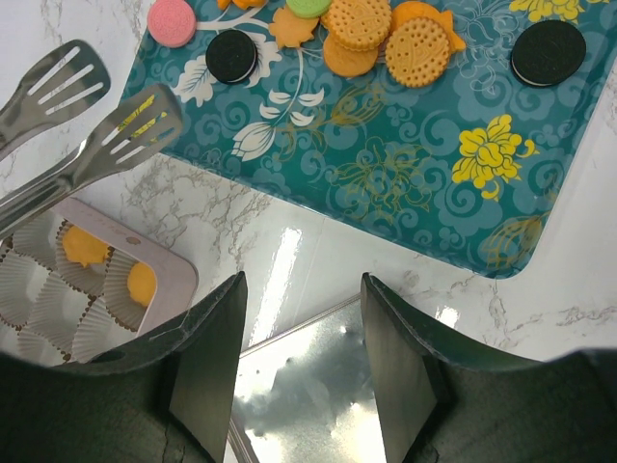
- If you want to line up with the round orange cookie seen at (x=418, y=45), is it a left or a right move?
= right
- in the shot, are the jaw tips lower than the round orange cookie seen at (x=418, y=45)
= yes
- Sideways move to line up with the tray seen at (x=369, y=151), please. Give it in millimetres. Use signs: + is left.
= -54
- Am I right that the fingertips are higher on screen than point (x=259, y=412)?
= yes
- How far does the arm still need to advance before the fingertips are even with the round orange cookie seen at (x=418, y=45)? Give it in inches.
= 8
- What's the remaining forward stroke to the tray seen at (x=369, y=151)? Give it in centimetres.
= 17
